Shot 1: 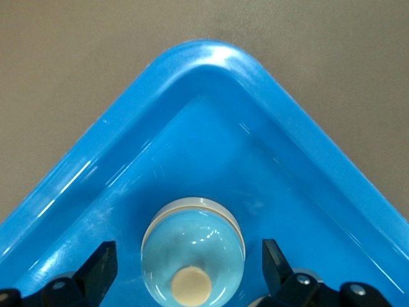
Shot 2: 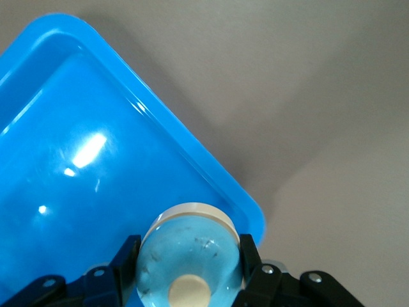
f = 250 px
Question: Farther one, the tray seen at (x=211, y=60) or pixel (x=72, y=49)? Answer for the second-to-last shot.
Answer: pixel (x=72, y=49)

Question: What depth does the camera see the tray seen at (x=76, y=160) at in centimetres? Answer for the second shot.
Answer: 23.2

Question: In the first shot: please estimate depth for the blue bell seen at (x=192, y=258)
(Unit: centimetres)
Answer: 11.9

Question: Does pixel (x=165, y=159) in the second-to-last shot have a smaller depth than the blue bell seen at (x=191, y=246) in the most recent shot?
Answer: no

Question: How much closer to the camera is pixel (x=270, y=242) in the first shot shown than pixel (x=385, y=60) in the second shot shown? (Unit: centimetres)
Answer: 8.2

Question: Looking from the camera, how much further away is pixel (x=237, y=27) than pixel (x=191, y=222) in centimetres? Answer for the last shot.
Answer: 8.4

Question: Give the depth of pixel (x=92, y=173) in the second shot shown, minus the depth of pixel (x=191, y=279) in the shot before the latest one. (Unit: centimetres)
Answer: 11.9

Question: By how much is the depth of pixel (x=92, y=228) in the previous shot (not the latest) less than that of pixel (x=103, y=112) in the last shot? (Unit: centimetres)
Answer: 7.0

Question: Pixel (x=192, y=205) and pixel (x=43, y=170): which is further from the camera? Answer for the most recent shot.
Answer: pixel (x=43, y=170)

